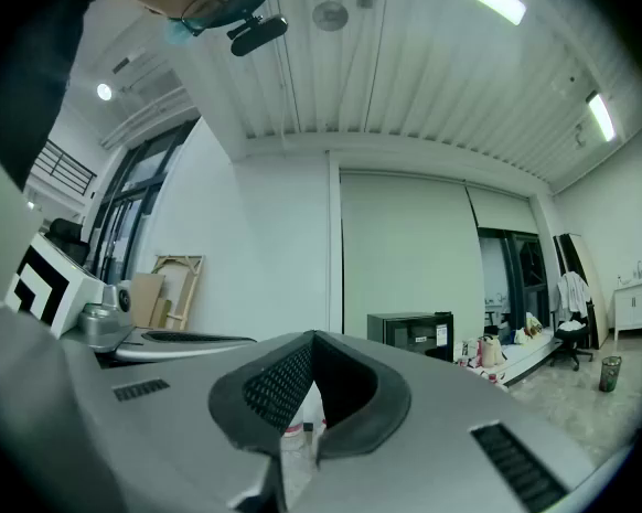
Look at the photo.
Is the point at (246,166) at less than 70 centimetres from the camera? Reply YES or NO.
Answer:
NO
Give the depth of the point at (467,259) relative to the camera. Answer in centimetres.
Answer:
159.0 centimetres
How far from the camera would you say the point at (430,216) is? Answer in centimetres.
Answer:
172.5 centimetres
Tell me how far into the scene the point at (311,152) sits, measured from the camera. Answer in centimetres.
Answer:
173.6 centimetres
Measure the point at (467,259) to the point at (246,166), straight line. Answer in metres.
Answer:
2.831 metres
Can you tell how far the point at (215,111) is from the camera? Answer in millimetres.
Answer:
1161 millimetres
